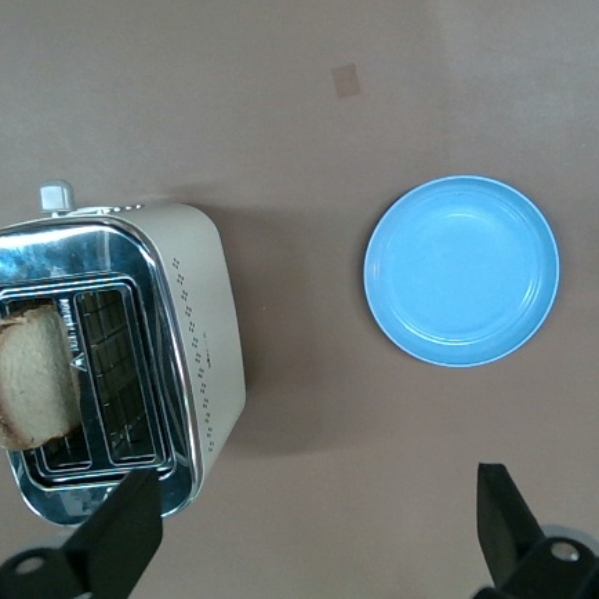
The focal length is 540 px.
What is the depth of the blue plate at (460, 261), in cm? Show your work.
Real size ≈ 19.8 cm
Edge pixels: (365, 271), (558, 271)
Apparent size = 558 − 365 = 193 px
Depth = focal length × real size / apparent size = 540 × 19.8 / 193 = 55.4 cm
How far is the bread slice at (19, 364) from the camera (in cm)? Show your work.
Real size ≈ 9.6 cm
Edge pixels: (9, 318), (38, 446)
Apparent size = √((38 − 9)² + (446 − 318)²) = 131 px
Depth = focal length × real size / apparent size = 540 × 9.6 / 131 = 39.6 cm
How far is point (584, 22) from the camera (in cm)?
52.0
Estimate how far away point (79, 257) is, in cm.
38.3
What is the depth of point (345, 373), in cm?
59.1
